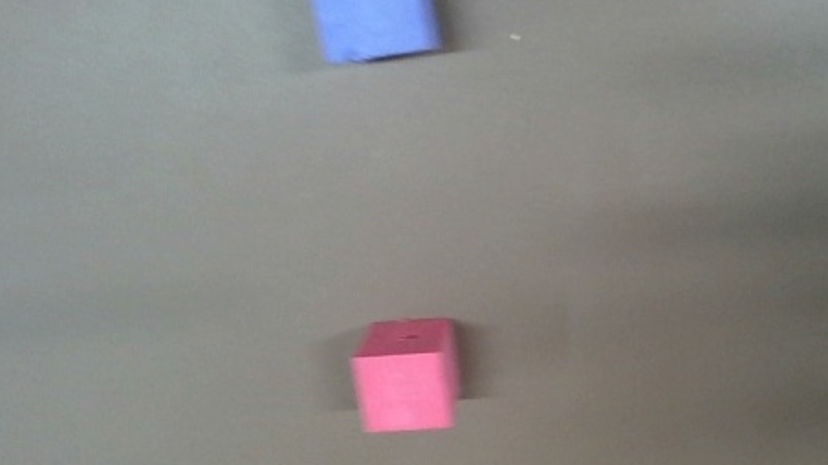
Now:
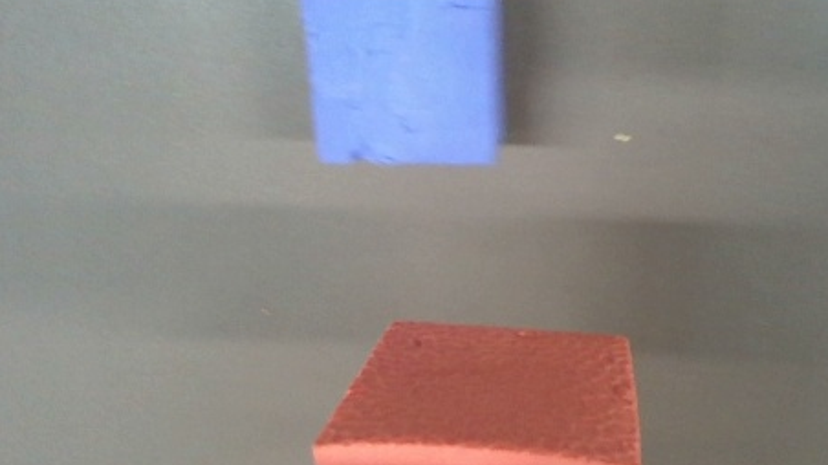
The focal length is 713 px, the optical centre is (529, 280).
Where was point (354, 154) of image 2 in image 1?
[345, 55]
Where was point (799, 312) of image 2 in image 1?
[656, 139]
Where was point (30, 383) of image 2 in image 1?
[151, 272]
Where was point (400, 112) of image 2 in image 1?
[369, 25]
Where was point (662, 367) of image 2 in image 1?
[572, 194]
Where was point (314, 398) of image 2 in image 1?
[342, 253]
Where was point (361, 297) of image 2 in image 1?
[365, 173]
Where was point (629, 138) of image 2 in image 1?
[519, 37]
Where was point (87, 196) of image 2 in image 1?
[180, 130]
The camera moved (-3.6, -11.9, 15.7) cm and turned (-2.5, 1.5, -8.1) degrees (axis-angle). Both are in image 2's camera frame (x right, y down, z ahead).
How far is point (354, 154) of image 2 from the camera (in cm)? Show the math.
Match in image 1: (345, 55)
Lens distortion: small
Corrected for the turn = (345, 55) rotated by (2.5, -1.5, 8.1) degrees = (359, -7)
Parallax in y = -7 - 154 = -161 px
Pixels from centre = -7 - 280 = -287 px
Depth = (focal length * move down - pixels from centre * move ahead) / parallax = (713 * (-11.9) - (-287) * 15.7) / (-161) = (-8484.7 - (-4505.9)) / (-161) = -3978.8 / (-161) = 24.7 cm
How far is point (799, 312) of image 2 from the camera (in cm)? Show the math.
Match in image 1: (656, 139)
Lens distortion: small
Corrected for the turn = (656, 139) rotated by (2.5, -1.5, 8.1) degrees = (659, 125)
Parallax in y = 125 - 312 = -187 px
Pixels from centre = 125 - 280 = -155 px
Depth = (focal length * move down - pixels from centre * move ahead) / parallax = (713 * (-11.9) - (-155) * 15.7) / (-187) = (-8484.7 - (-2433.5)) / (-187) = -6051.2 / (-187) = 32.4 cm
